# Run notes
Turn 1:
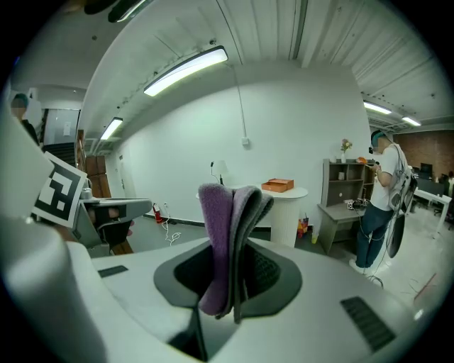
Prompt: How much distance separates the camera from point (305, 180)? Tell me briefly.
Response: About 1.2 m.

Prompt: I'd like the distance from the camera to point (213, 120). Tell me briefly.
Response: Point (213, 120) sits about 1.4 m away.

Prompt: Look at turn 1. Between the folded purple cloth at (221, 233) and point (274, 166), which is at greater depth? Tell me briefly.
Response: Point (274, 166) lies farther out.

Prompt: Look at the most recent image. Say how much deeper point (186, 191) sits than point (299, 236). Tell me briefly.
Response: Just about 0.6 m.

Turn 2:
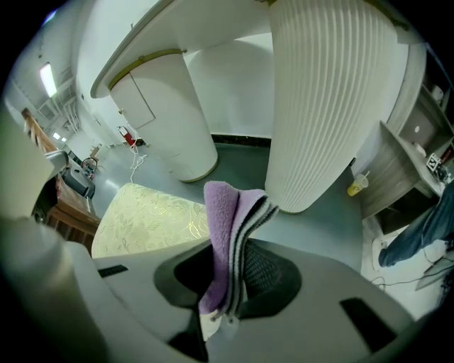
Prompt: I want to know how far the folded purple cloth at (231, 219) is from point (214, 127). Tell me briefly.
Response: Around 0.9 m.

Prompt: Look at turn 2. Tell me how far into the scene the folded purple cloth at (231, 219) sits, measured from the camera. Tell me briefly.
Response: It's about 0.1 m away.

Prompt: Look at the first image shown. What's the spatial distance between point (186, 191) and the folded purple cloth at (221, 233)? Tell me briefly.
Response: Just about 1.9 m.

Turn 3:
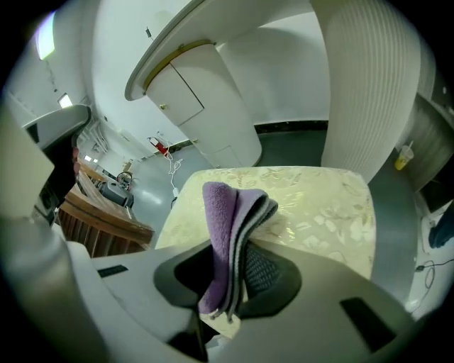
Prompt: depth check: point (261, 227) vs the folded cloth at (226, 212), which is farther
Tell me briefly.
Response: The farther one is point (261, 227).

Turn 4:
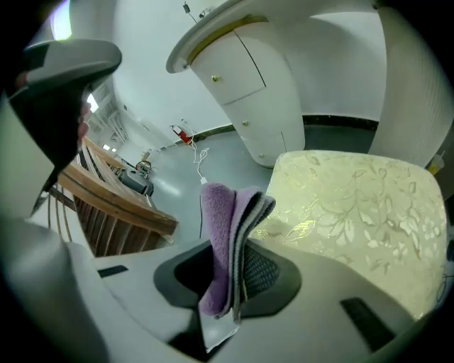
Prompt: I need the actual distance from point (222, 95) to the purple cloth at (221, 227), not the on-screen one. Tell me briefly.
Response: I get 0.5 m.

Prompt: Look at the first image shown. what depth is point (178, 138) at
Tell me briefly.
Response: Maybe 1.7 m.

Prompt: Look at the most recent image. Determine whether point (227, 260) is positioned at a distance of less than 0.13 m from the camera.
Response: yes

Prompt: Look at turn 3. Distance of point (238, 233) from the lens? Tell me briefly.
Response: Estimated at 0.1 m.

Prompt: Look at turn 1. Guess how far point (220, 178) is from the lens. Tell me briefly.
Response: 1.4 m.

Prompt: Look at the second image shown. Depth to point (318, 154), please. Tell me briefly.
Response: Roughly 0.2 m.

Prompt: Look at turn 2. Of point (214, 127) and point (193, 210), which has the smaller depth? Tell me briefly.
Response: Point (193, 210), by the look of it.

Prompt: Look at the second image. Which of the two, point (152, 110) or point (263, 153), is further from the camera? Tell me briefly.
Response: The more distant is point (263, 153).

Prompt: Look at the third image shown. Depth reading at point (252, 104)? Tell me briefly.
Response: It's about 0.7 m away.

